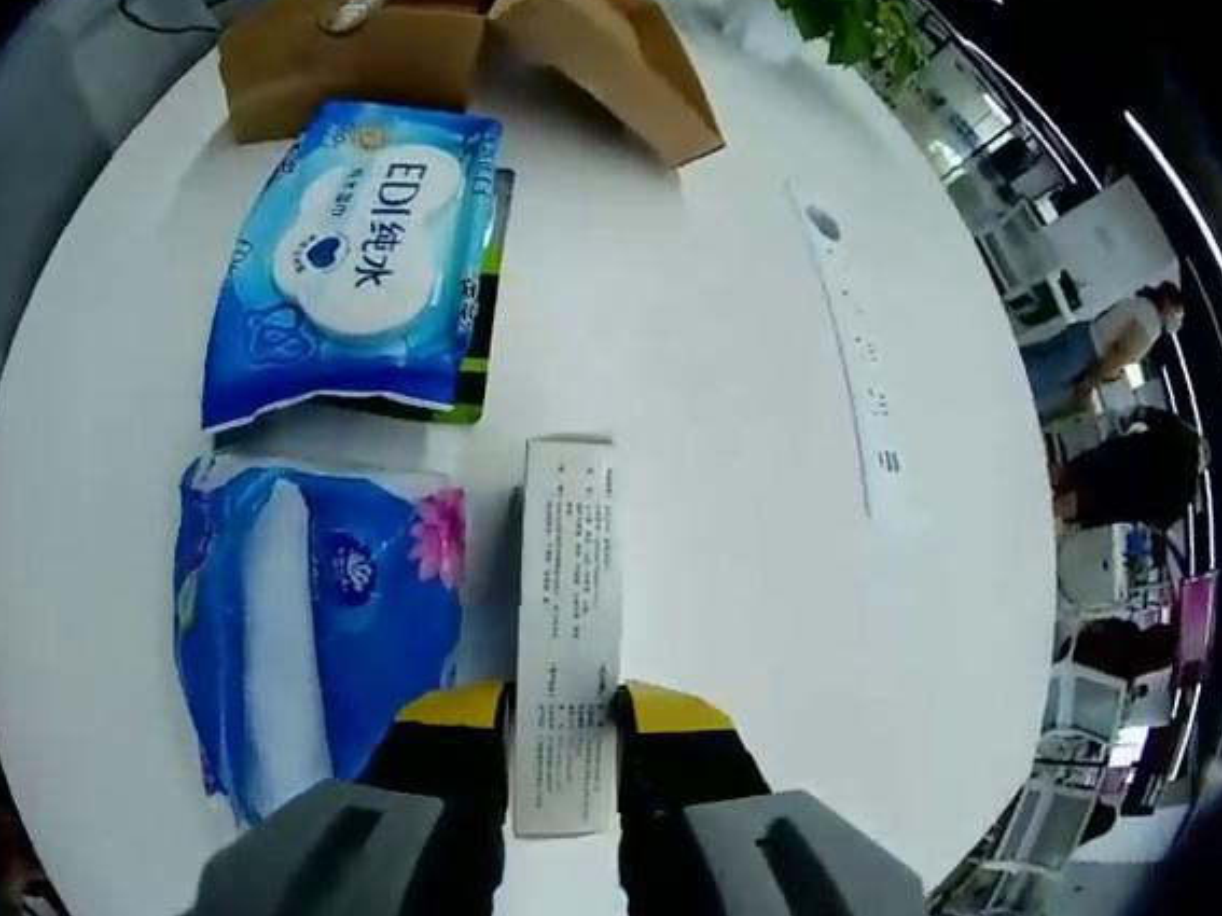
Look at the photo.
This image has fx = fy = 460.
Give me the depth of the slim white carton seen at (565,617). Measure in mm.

The depth is 122 mm.

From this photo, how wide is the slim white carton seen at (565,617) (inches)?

Something like 1.1 in.

